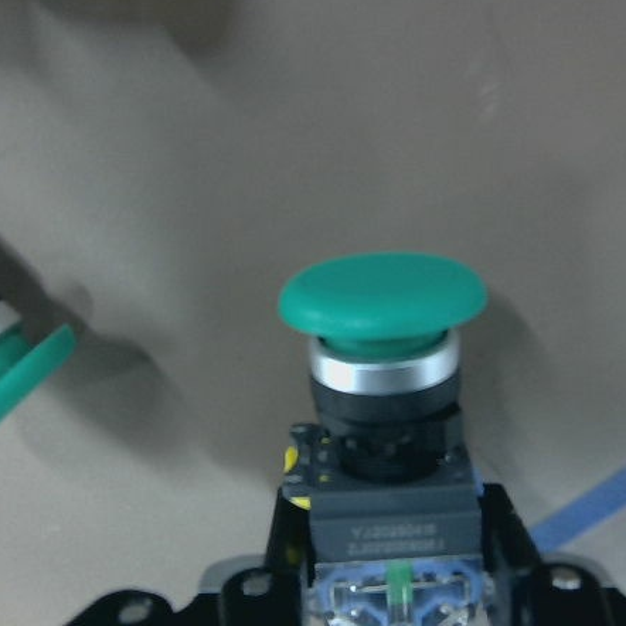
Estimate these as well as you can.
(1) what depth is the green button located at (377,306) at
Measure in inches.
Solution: 4.7 inches
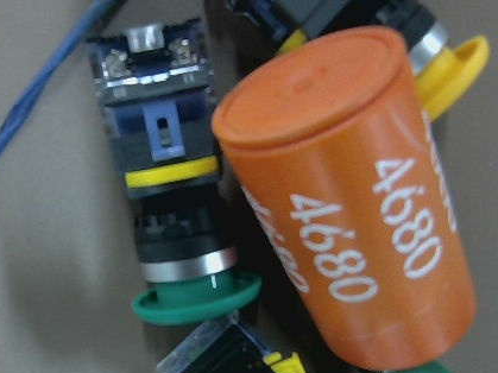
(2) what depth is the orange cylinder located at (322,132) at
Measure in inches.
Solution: 4.3 inches
